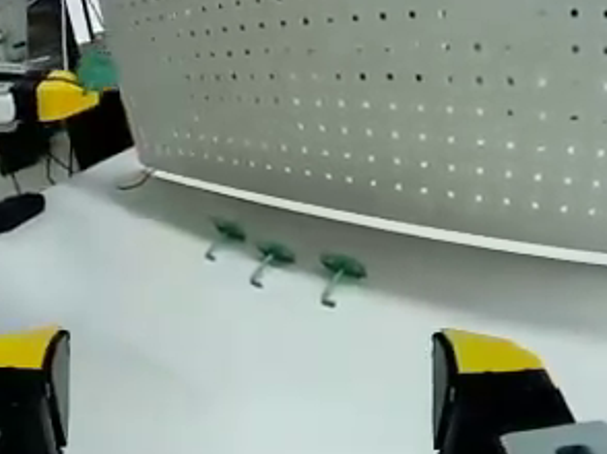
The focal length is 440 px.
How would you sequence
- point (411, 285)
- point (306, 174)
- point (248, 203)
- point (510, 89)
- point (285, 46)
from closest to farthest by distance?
point (510, 89)
point (411, 285)
point (285, 46)
point (306, 174)
point (248, 203)

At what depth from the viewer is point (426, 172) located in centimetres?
37.7

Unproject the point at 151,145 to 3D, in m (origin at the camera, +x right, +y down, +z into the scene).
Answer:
(-0.220, -0.115, 0.601)

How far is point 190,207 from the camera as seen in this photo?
0.529m

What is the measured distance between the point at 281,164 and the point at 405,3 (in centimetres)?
22.4

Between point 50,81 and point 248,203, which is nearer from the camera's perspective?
point 50,81

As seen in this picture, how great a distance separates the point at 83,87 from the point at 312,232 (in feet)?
0.858

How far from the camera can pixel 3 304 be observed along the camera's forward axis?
1.236 feet

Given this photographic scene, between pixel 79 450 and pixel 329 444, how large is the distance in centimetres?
16.0

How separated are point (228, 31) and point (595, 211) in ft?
1.285

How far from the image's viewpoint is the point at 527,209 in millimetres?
338

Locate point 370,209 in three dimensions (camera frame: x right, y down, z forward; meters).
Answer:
(0.067, -0.016, 0.433)

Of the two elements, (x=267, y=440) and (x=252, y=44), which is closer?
(x=267, y=440)

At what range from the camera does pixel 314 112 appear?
40.9 centimetres

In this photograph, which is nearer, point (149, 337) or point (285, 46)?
point (149, 337)

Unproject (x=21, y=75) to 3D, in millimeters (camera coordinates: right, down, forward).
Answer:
(-221, -111, 275)

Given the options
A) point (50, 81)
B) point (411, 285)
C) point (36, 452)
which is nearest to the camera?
point (36, 452)

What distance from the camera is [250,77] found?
430mm

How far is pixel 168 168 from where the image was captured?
60.1 cm

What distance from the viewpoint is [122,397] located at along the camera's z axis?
0.927 feet

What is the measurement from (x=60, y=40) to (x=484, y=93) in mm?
842

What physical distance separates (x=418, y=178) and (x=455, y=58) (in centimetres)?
11.5

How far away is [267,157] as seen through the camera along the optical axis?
1.569 ft
